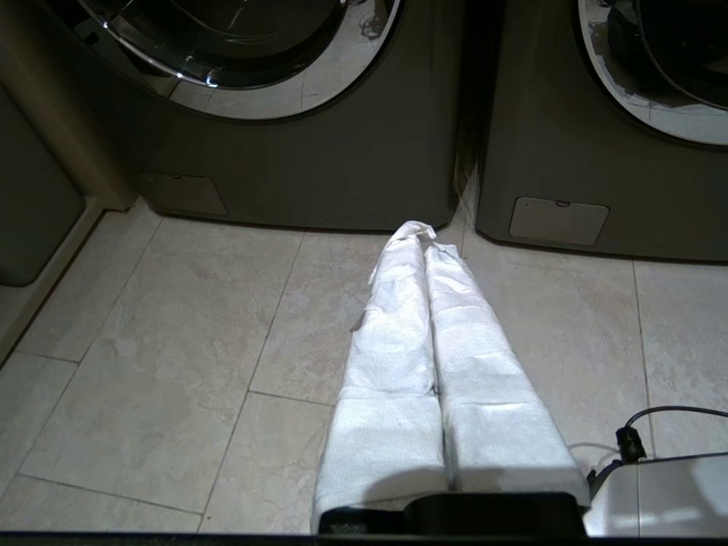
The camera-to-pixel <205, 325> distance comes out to 0.999 m.
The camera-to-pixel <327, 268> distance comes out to 1.051 m.
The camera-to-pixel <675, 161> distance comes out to 0.760 m.
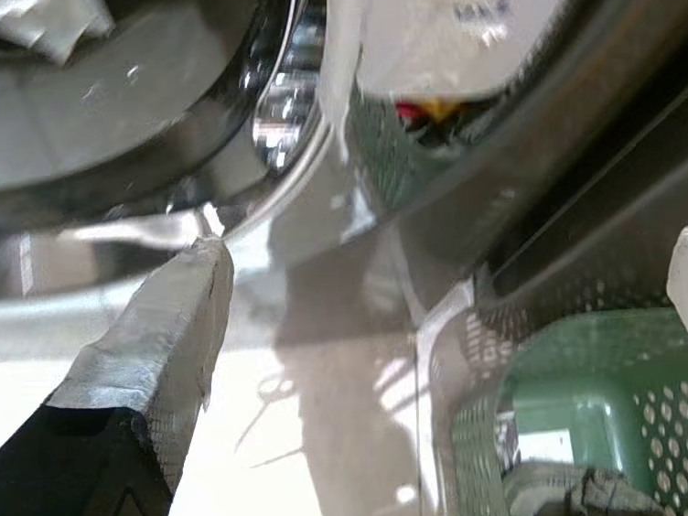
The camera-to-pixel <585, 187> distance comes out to 0.341 m.
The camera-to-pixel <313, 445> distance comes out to 0.664 m.
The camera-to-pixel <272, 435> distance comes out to 0.666 m.
